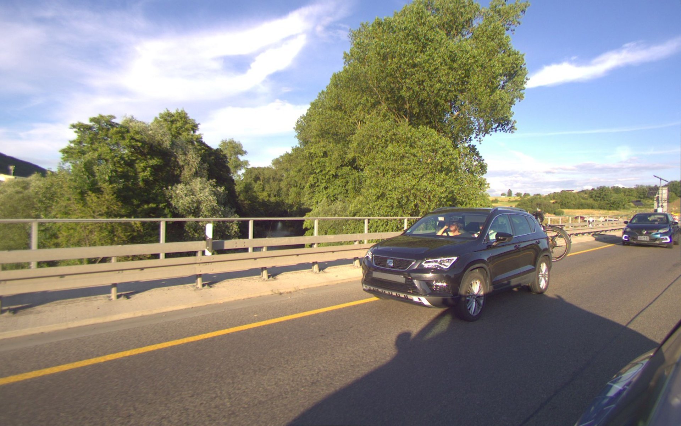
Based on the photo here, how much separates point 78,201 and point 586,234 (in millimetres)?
41462

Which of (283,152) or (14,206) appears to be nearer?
(14,206)

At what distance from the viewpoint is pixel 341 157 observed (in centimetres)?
5344

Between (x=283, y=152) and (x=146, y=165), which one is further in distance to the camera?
(x=283, y=152)

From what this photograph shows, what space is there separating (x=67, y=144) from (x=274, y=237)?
40.8m

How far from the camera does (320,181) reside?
224 ft

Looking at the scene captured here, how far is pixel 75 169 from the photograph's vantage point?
33478 millimetres

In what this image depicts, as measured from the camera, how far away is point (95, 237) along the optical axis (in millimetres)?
31637

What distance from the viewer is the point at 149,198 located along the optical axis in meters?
40.3

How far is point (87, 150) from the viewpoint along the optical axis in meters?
37.2

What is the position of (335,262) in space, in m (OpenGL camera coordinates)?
(-0.02, -1.35, -9.29)

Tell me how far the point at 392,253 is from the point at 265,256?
2827 millimetres

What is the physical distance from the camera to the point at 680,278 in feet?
27.0

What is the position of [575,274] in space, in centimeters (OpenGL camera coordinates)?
(576, -152, -846)

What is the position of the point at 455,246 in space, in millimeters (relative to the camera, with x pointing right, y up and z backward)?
(1648, -504, -4840)

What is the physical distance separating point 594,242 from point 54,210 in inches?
1608

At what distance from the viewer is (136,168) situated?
3876cm

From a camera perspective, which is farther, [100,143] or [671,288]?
[100,143]

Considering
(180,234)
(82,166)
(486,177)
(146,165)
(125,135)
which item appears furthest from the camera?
(180,234)

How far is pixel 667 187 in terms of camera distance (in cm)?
4783

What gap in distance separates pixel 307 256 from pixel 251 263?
4.33ft

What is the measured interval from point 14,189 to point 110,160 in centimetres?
1006

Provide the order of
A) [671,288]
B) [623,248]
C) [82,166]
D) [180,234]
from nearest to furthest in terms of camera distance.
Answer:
[671,288] < [623,248] < [82,166] < [180,234]
